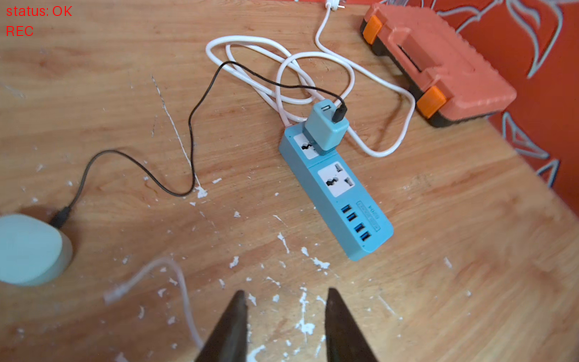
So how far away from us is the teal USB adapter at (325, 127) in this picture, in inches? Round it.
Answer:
10 in
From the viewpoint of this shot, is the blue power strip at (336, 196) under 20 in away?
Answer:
Yes
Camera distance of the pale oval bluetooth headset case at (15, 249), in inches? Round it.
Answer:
7 in
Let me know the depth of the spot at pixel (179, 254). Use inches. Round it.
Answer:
9 in
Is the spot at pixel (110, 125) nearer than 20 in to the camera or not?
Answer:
Yes
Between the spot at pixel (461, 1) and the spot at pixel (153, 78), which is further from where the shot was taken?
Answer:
The spot at pixel (461, 1)
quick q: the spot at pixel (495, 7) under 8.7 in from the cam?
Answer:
No
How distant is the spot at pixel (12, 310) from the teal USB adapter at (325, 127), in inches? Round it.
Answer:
11 in
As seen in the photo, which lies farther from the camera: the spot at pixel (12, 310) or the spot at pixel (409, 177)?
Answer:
The spot at pixel (409, 177)
